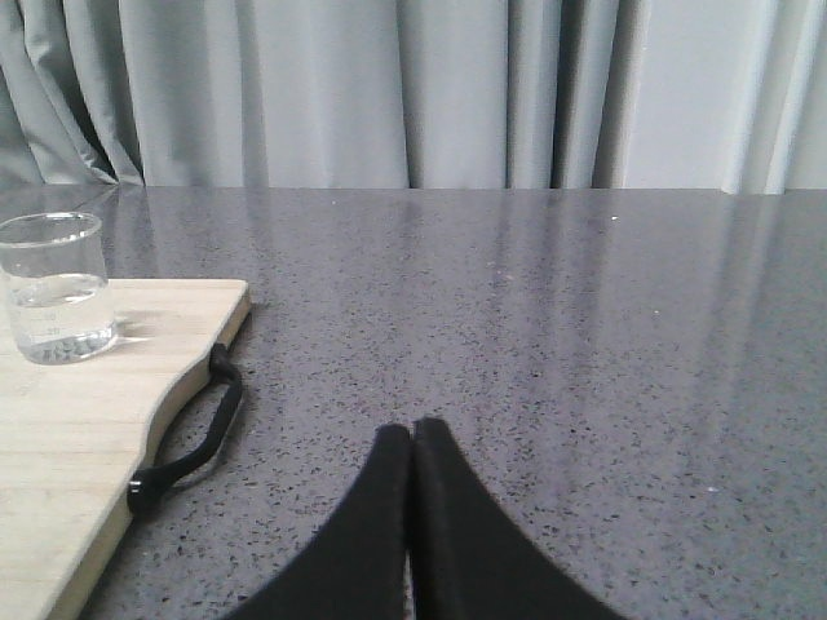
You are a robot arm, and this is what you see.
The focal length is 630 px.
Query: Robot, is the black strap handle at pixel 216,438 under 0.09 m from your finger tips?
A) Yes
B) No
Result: B
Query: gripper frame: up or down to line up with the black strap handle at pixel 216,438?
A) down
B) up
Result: A
